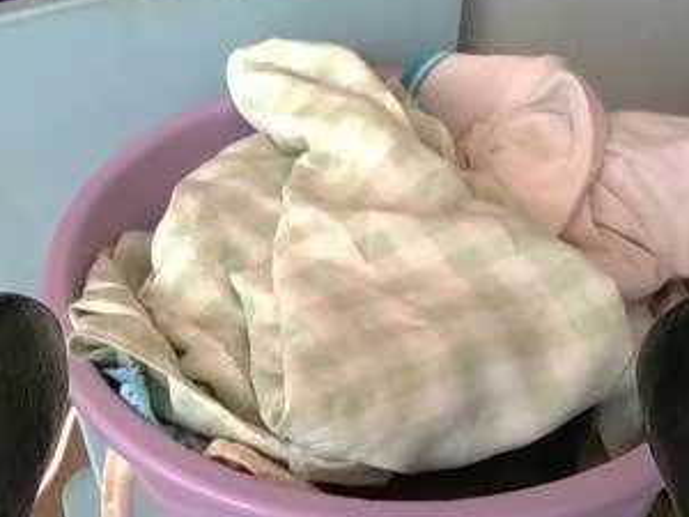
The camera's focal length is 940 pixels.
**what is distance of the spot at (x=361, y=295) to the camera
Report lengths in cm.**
approximately 36 centimeters

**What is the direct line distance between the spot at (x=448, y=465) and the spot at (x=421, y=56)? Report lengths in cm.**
approximately 32 centimeters

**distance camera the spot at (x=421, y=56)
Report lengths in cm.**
approximately 59 centimeters

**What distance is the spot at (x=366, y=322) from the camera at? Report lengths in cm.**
approximately 35 centimeters

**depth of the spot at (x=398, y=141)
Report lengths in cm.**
approximately 43 centimeters

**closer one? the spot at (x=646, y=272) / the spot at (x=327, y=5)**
the spot at (x=646, y=272)

